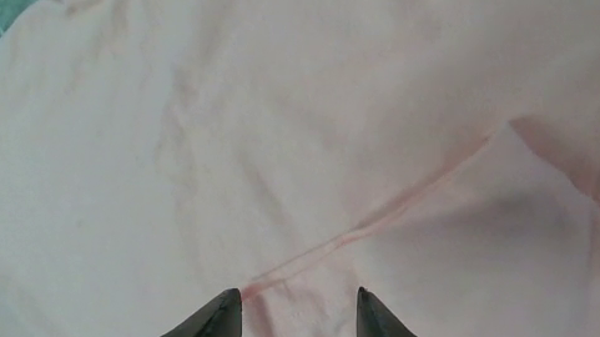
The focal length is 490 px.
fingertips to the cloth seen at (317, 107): 95 mm
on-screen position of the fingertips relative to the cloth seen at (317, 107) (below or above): below
